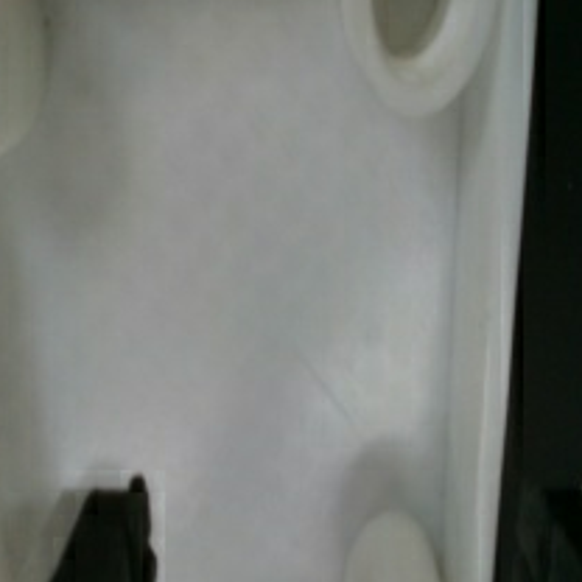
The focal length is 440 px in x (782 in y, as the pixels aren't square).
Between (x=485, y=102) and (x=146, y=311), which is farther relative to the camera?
(x=146, y=311)

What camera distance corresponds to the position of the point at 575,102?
0.129m

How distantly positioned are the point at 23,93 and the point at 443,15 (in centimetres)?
11.1

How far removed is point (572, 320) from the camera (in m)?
0.144

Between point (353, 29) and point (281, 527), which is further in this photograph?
point (281, 527)

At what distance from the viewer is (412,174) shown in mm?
133

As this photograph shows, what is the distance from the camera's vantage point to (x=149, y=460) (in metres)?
0.151

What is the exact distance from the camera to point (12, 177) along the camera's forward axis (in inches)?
5.17

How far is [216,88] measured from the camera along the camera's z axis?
0.127 meters

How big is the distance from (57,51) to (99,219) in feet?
0.092

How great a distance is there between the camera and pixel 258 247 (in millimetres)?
137

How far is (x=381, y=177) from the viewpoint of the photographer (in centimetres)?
13.3

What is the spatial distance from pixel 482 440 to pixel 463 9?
6.8 cm

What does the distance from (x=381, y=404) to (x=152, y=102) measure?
9.0 centimetres

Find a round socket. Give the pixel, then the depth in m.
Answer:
(407, 20), 0.123 m

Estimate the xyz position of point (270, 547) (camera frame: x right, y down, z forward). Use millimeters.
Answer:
(-7, 52, 159)

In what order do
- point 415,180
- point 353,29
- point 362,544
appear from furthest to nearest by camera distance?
point 362,544 → point 415,180 → point 353,29

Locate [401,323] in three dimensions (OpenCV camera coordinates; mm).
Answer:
(36, 6, 142)
